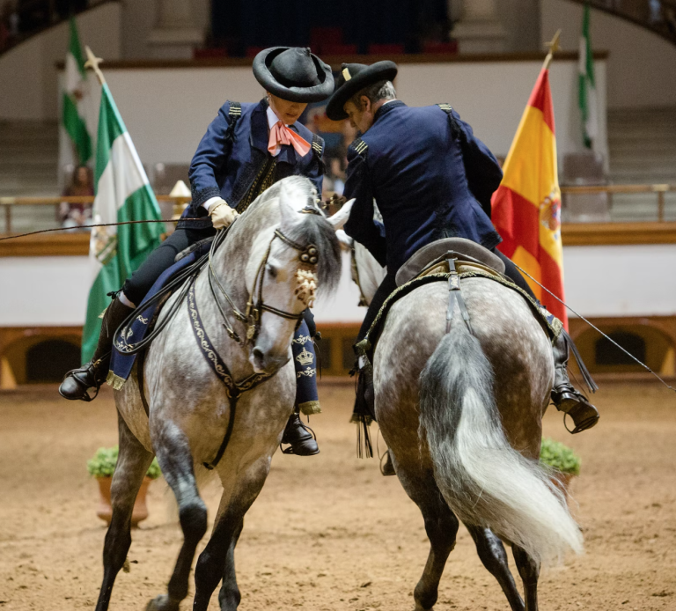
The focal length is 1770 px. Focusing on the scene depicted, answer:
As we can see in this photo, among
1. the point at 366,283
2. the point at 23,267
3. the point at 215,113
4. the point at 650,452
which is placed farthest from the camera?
the point at 215,113

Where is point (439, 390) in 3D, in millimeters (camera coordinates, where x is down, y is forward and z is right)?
(310, 6437, 370)

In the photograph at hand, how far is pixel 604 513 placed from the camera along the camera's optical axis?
13.1 meters

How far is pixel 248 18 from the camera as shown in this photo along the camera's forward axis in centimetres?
3775

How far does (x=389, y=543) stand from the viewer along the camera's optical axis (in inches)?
472

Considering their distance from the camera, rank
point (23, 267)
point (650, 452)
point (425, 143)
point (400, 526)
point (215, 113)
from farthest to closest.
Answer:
point (215, 113)
point (23, 267)
point (650, 452)
point (400, 526)
point (425, 143)

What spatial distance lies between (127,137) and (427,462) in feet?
25.2

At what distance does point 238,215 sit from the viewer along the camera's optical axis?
294 inches

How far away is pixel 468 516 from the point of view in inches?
252

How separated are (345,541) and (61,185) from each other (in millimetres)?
20024

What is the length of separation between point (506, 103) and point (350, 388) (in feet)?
26.7

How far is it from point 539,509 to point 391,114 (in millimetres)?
2582

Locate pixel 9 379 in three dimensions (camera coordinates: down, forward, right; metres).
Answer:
(1.07, 25.41, -4.73)

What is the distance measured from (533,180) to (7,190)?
2042 centimetres

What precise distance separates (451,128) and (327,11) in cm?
3036

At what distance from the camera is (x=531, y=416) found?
276 inches

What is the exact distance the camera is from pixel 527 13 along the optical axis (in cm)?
3675

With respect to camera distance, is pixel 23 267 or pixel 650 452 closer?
pixel 650 452

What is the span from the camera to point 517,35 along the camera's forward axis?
36.7 meters

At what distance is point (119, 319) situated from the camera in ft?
27.4

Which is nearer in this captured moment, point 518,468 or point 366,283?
point 518,468

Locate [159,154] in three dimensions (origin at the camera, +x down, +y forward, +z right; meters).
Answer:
(-2.72, 31.78, -3.21)

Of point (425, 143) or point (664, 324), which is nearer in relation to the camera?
point (425, 143)
